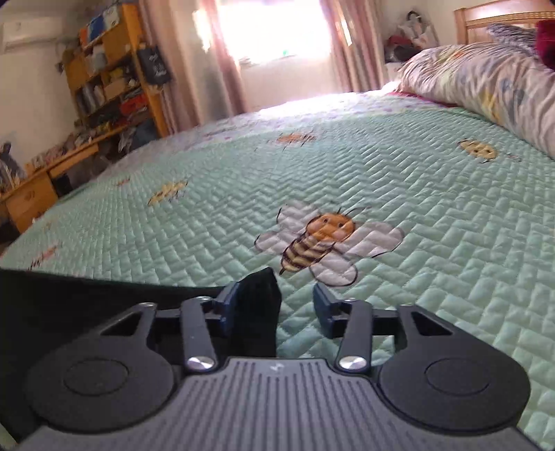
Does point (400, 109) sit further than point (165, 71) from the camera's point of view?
No

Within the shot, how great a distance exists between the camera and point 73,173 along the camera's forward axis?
1635 millimetres

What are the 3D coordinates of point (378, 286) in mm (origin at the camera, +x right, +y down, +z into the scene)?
(79, 49, 188)

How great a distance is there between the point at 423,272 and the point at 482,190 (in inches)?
7.20

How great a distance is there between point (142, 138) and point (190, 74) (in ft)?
2.522

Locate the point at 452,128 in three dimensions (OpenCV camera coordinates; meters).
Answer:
(0.430, -0.238, 0.498)

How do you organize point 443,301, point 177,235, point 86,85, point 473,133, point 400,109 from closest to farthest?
point 443,301 < point 177,235 < point 473,133 < point 400,109 < point 86,85

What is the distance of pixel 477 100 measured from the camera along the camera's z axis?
18.05 inches

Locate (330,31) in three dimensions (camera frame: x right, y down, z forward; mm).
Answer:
(453, -1681, 1749)

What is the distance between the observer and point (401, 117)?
66.8 cm

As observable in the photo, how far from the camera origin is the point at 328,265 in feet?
0.737

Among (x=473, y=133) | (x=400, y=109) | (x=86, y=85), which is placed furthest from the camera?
(x=86, y=85)

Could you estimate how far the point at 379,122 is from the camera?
64.3cm

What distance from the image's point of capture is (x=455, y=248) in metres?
0.195

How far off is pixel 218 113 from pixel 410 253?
235.0cm

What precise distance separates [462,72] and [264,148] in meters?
0.663

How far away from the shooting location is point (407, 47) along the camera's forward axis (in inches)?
60.97

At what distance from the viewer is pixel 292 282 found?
21.7cm

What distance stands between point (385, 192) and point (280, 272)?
0.180 metres

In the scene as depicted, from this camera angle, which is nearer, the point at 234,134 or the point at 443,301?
the point at 443,301

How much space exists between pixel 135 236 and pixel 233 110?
7.011 ft

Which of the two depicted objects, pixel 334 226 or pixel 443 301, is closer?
pixel 443 301

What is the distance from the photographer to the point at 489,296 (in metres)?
0.140
